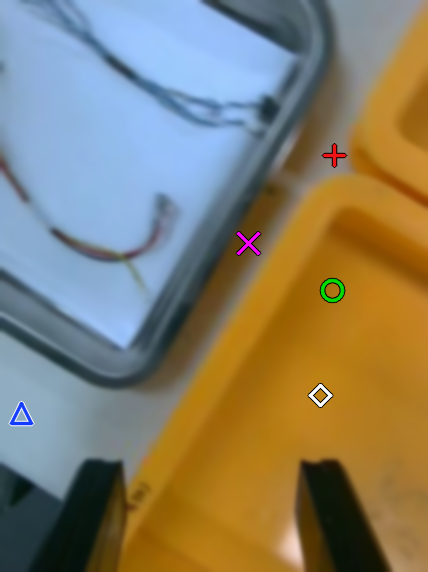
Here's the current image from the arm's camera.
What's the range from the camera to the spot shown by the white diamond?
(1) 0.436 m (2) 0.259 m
2
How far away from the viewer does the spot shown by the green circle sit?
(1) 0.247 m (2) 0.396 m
1
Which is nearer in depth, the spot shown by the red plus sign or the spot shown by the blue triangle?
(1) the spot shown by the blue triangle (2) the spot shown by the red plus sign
2
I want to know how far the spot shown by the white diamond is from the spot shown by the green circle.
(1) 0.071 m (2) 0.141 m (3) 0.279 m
1
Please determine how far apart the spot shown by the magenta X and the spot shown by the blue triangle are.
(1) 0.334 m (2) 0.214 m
2
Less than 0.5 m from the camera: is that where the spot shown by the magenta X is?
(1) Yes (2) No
1
